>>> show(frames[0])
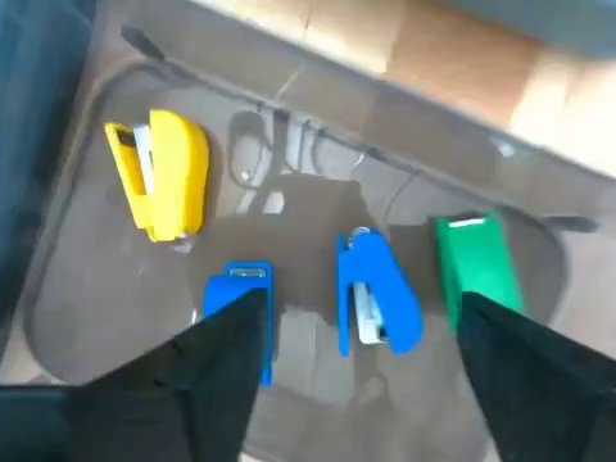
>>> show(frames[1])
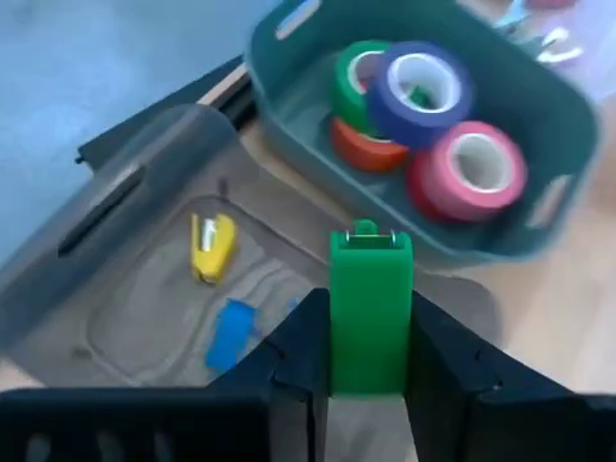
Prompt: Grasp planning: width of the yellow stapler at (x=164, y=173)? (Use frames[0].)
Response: 2.6 cm, roughly.

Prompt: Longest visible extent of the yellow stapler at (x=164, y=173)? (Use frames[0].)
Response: I'd say 3.8 cm.

